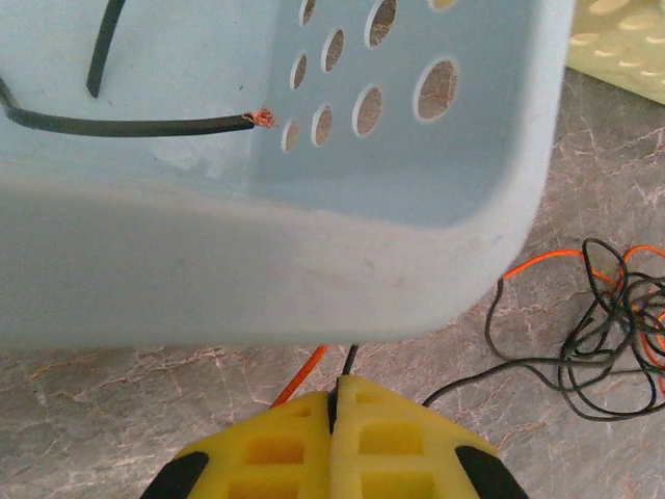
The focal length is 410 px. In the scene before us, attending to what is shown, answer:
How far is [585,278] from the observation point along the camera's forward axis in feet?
0.610

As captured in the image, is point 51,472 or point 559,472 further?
point 559,472

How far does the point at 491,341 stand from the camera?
0.164 m

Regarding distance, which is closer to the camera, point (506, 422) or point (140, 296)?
point (140, 296)

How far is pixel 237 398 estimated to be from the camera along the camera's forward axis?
0.120 meters

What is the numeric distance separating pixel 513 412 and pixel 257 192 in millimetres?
147

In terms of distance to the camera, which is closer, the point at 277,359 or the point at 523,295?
the point at 277,359

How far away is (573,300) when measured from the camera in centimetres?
18.4

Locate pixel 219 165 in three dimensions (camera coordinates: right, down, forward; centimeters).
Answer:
(-2.8, -2.2, 10.8)

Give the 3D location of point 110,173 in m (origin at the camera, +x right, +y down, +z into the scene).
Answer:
(-0.052, -0.018, 0.097)

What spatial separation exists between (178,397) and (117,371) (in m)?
0.018

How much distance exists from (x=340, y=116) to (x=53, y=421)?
100 millimetres

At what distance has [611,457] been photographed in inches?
8.36

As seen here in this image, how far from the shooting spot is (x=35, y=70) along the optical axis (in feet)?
0.293

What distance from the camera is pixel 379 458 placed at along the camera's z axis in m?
0.058

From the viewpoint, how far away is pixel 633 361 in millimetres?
212

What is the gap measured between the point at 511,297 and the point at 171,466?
5.71 inches

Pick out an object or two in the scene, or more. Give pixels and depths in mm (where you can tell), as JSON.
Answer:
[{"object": "blue basket", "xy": [312, 239], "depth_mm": 32}, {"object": "loose black cable", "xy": [135, 127]}, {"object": "orange cable", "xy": [298, 374]}]
